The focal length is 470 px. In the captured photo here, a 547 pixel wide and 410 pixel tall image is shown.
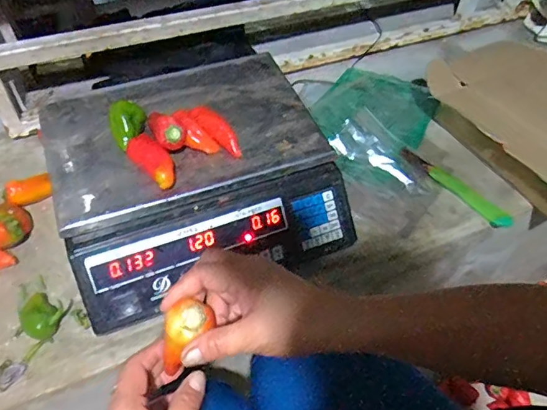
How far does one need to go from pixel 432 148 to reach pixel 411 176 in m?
0.099

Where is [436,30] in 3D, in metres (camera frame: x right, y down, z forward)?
(0.340, -0.366, 0.980)

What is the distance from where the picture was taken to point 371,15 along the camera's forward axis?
3.343 feet

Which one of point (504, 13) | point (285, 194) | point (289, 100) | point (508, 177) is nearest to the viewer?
point (285, 194)

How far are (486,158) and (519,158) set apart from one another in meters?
0.081

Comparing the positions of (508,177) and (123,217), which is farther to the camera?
(508,177)

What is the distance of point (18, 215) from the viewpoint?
63.1cm

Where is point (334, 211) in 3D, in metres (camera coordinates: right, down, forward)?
(0.078, 0.008, 0.605)

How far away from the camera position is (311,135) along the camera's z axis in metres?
0.602

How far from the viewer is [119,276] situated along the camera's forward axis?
1.733 ft

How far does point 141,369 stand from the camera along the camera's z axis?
349mm

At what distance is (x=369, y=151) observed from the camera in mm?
716

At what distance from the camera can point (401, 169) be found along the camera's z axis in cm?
71.9

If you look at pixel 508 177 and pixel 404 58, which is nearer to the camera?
pixel 508 177

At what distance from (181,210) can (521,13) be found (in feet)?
2.999

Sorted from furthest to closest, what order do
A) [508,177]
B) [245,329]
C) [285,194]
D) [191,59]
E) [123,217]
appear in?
[191,59] > [508,177] > [285,194] > [123,217] > [245,329]

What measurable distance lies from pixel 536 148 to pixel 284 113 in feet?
1.169

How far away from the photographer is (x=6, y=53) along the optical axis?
2.079 feet

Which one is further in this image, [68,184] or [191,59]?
[191,59]

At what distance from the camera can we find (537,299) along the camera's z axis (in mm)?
352

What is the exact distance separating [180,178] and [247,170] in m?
0.082

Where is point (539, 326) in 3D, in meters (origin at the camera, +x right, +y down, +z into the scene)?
(0.201, 0.092, 0.354)

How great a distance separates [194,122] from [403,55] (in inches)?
20.91
